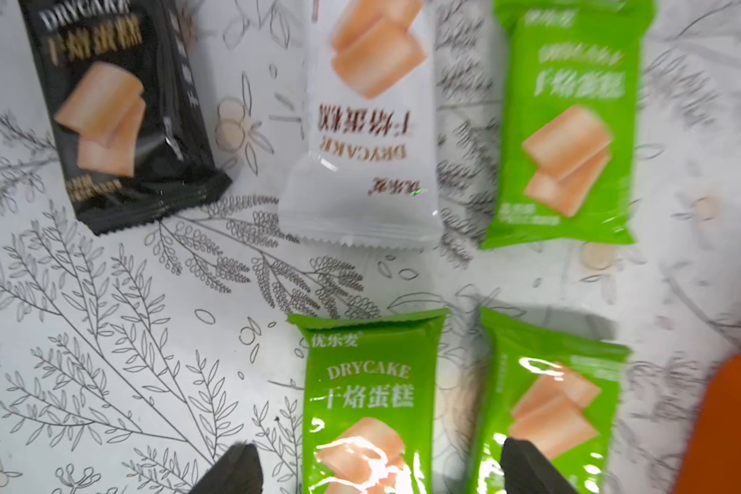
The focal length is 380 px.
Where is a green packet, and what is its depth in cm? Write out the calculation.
Pixel: (555, 400)
Edge pixels: (477, 426), (607, 452)
Size in the image = √((607 - 477)² + (452 - 426)²) = 133 px
Actual size ≈ 4.5 cm
Depth = focal length × actual size / size in the image = 380 × 4.5 / 133 = 12.9 cm
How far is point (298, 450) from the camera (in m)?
0.14
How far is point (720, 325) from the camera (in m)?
0.14
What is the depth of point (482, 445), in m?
0.13
